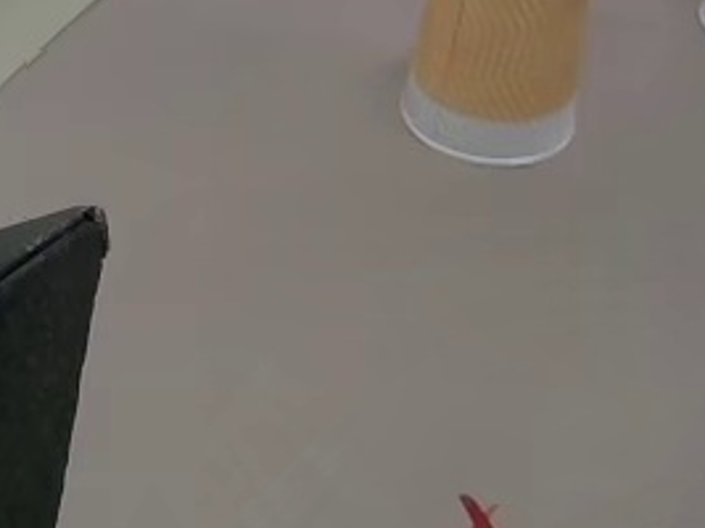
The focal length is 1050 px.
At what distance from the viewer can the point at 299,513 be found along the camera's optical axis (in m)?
0.274

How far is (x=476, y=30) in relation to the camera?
36.7cm

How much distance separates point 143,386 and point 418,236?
4.30 inches

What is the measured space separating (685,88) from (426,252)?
163mm

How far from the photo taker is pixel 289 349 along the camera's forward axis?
1.040ft

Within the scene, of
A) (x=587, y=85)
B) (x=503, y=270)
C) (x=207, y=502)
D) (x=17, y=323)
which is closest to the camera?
(x=17, y=323)

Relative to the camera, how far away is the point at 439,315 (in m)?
0.331

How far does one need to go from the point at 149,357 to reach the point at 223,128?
0.119m

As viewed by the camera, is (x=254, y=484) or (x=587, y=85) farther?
(x=587, y=85)

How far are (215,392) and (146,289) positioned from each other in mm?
48

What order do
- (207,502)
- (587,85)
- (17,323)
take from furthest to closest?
(587,85) > (207,502) > (17,323)

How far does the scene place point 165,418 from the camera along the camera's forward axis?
29.4 centimetres

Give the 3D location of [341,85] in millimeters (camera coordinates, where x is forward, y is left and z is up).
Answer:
(426, 4, 74)

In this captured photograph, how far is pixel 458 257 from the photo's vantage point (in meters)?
0.352

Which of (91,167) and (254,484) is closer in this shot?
(254,484)

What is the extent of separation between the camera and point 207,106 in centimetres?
40.9

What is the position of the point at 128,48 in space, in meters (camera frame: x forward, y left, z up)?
(0.437, 0.095, 0.092)

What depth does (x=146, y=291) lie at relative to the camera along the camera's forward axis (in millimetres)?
331

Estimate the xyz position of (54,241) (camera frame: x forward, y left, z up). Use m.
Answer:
(0.089, 0.025, 0.002)

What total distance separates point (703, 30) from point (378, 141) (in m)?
0.186

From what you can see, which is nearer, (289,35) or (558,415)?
(558,415)

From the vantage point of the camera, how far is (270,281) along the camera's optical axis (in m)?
0.338

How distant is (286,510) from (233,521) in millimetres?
14
